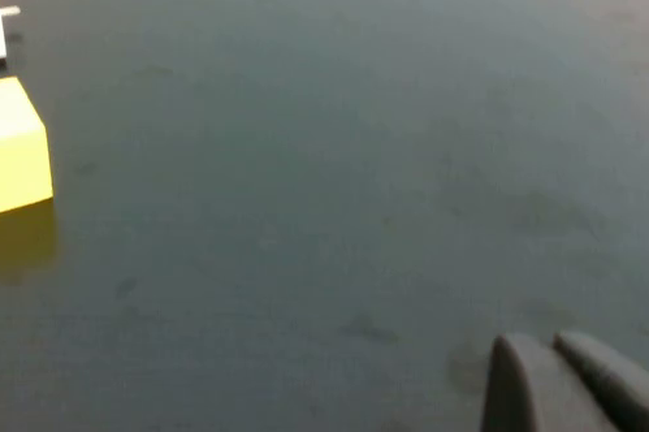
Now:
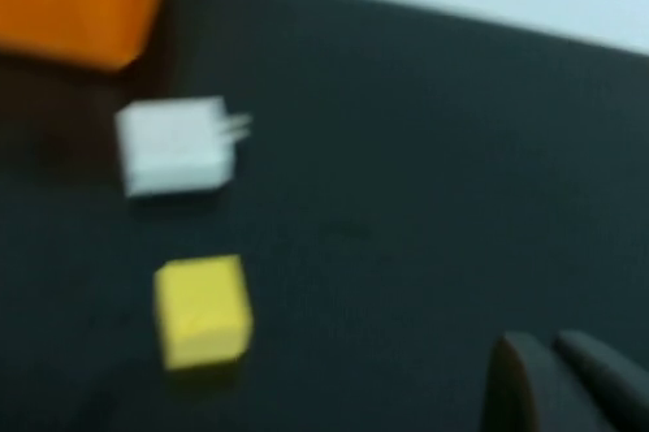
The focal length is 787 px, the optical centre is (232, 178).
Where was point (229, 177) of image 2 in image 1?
[3, 51]
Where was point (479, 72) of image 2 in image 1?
out of view
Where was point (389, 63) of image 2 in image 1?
out of view
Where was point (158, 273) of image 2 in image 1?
out of view
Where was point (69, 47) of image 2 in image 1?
out of view
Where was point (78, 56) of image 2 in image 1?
out of view
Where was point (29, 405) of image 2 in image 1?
out of view
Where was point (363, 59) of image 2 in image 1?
out of view
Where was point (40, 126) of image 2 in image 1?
out of view
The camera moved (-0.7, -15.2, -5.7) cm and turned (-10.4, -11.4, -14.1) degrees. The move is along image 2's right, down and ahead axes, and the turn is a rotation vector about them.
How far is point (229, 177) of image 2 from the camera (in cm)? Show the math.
Match in image 1: (3, 51)
Lens distortion: small
Without the rotation = (3, 51) rotated by (10.4, 11.4, 14.1) degrees = (213, -129)
Shift in y = -129 - 177 = -306 px
Pixels from centre = -129 - 178 = -307 px
Depth = (focal length · move down - pixels from centre · move ahead) / shift = (787 · (-15.2) - (-307) · (-5.7)) / (-306) = (-11962.4 - 1749.9) / (-306) = -13712.3 / (-306) = 44.8 cm
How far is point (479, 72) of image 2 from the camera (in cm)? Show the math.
Match in image 1: out of view, so can't triangulate
Estimated depth ≈ 52.9 cm
